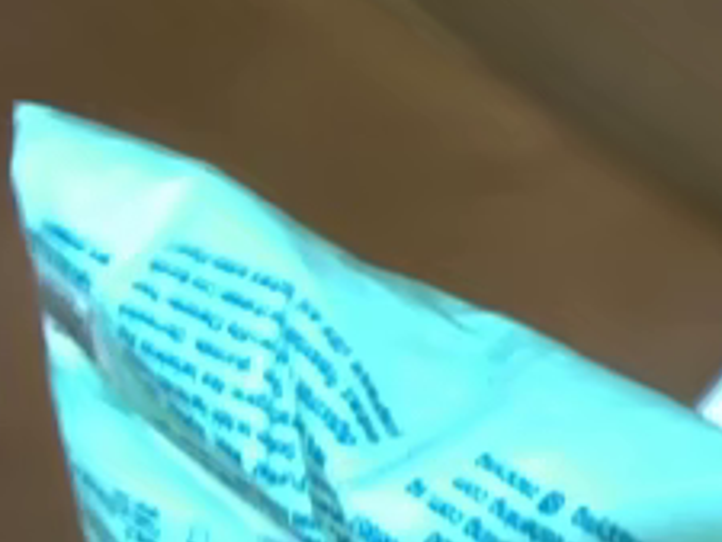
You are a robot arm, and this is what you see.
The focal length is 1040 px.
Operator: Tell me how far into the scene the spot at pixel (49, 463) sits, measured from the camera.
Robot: 54.3 cm from the camera.
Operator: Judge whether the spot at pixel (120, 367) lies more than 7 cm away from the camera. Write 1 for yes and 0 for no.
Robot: 1
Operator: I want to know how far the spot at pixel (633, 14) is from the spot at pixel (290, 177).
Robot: My estimate is 21.8 cm.
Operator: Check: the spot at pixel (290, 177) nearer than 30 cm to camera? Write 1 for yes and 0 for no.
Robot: 0
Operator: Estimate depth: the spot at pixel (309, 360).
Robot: Somewhere near 9.3 cm.
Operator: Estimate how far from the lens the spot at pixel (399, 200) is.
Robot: About 60.4 cm from the camera.
